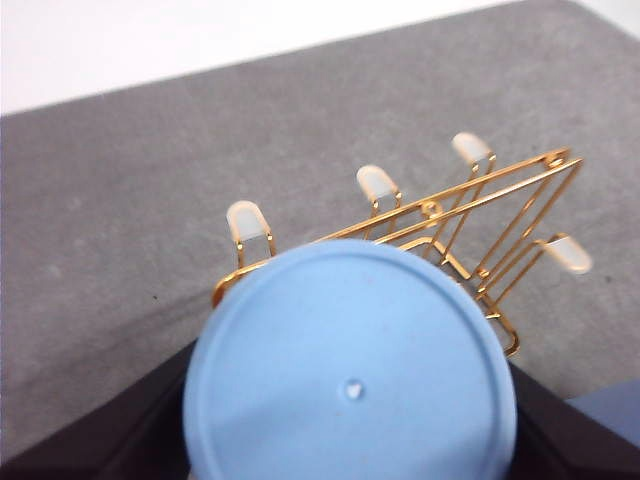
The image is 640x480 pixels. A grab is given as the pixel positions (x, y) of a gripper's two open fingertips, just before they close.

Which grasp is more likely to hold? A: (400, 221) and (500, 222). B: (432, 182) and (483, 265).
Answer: B

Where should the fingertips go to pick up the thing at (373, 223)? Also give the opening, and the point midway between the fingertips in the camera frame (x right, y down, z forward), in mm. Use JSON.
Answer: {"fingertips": [[415, 186], [483, 266]], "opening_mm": 64, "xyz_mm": [67, -9, 265]}

